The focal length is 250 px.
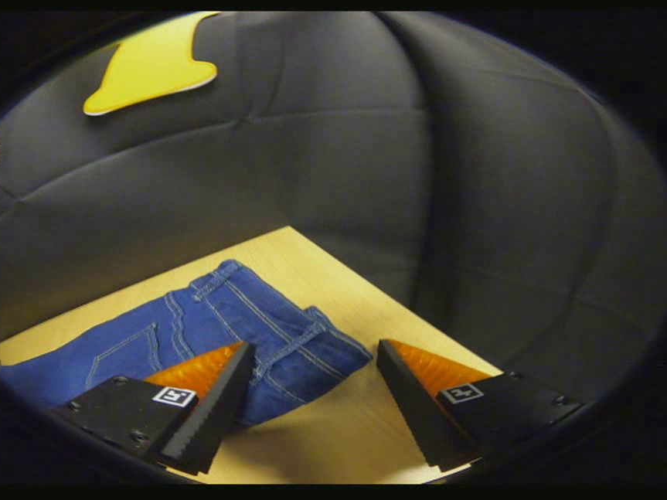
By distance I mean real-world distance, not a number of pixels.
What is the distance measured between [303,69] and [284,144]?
0.11m

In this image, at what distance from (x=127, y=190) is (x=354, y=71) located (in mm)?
319

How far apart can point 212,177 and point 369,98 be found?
0.773 ft

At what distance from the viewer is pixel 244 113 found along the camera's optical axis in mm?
218

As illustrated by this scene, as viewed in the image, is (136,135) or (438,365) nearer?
(438,365)

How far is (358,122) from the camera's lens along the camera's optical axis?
0.963 feet

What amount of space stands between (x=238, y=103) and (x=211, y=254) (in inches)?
8.56

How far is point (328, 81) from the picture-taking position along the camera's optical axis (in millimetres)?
239

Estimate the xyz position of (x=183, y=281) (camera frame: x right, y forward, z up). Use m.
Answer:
(-0.183, 0.262, -0.044)

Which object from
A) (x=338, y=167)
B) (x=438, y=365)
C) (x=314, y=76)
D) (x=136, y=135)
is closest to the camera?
(x=438, y=365)

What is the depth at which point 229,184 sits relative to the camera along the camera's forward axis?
0.26 meters

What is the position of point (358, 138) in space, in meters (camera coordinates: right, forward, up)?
(0.037, 0.309, 0.173)

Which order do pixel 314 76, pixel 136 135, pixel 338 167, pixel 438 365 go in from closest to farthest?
1. pixel 438 365
2. pixel 136 135
3. pixel 314 76
4. pixel 338 167

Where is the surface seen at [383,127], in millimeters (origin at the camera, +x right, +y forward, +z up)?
(77, 315, 202)

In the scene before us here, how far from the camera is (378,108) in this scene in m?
0.29

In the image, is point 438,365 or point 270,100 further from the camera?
point 270,100

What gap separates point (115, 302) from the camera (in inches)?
8.92

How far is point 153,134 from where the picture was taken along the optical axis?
0.18m

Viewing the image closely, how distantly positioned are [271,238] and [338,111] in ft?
0.70

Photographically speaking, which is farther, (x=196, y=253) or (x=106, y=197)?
(x=196, y=253)

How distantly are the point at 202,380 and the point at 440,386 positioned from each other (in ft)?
0.35

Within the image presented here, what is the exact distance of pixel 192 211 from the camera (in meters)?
0.25

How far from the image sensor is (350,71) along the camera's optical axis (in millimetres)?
241
